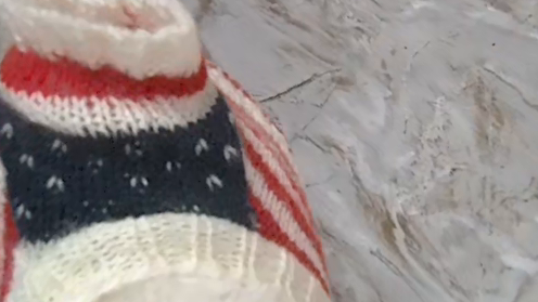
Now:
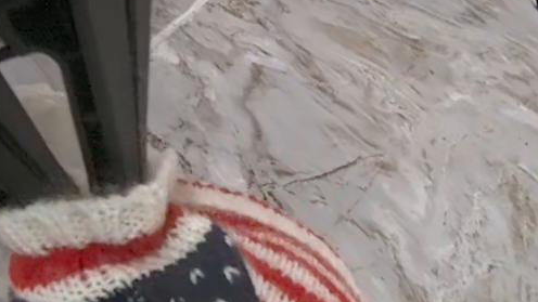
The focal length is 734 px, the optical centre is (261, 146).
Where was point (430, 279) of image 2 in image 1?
[388, 187]
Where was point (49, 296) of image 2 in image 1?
moved
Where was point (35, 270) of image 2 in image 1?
moved
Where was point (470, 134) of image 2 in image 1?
[433, 41]
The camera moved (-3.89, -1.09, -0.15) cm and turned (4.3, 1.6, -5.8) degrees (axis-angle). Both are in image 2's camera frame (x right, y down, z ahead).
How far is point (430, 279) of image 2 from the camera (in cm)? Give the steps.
Match in image 1: (388, 187)
Lens distortion: small, but non-square pixels can throw off triangulation
Depth ≈ 41.3 cm
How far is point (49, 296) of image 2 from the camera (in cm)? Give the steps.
Match in image 1: it moved, so can't triangulate
Depth ≈ 17.2 cm
